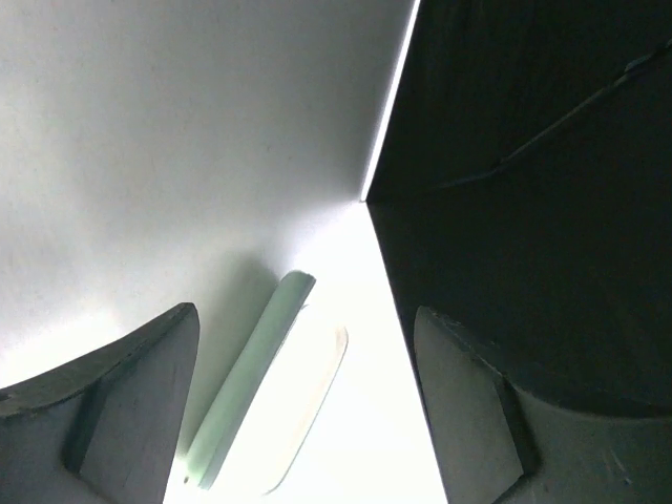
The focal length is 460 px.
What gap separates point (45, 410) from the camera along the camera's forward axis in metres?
0.06

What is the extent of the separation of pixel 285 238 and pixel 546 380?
0.33 metres

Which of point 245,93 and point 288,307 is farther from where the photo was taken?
point 288,307

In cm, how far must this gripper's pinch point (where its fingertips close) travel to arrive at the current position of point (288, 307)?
25.5

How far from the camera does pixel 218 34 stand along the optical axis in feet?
0.90

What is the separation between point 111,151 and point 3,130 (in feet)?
0.17

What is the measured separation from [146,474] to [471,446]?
71 mm

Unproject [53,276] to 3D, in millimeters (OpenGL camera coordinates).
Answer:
(-143, -12, -222)

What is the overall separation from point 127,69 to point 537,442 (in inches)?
9.50

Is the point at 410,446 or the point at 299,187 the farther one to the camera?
the point at 410,446

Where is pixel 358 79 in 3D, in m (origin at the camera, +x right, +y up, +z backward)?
(0.021, 0.166, -0.438)

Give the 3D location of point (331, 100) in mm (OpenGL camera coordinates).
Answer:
(-5, 135, -406)

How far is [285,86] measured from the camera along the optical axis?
34.3 centimetres

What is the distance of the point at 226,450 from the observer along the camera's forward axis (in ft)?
1.11

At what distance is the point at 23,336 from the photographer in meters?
0.22

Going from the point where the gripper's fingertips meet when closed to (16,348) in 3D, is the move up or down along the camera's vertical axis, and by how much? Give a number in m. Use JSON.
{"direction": "down", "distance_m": 0.029}

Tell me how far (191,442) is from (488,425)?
12.94 inches

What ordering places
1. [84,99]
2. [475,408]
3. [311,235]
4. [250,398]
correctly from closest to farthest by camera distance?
[475,408] < [84,99] < [250,398] < [311,235]

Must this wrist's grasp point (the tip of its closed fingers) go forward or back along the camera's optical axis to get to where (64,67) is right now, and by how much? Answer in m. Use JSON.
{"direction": "forward", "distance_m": 0.051}

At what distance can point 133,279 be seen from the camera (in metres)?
0.27

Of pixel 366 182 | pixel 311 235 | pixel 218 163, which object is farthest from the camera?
pixel 366 182

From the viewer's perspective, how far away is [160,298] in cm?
28.9

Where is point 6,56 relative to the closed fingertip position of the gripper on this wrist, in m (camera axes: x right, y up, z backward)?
(-0.125, 0.098, -0.029)

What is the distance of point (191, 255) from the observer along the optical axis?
0.30 meters

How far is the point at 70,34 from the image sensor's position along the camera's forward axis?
198 mm

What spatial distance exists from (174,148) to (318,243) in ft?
0.69

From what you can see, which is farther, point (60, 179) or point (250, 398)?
point (250, 398)
